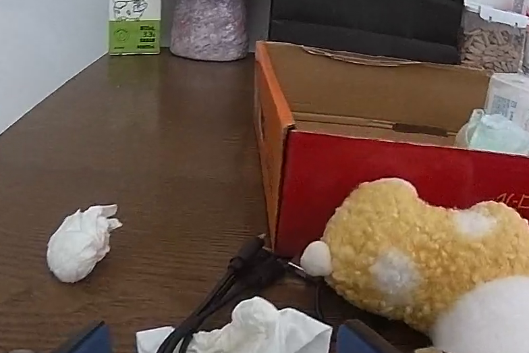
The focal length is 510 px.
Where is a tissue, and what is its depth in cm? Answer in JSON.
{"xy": [77, 248], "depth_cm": 22.8}
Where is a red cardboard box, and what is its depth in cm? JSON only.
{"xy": [365, 104], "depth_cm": 44.4}
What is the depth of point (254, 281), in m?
0.237
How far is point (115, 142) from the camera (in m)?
0.389
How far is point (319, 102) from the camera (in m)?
0.445
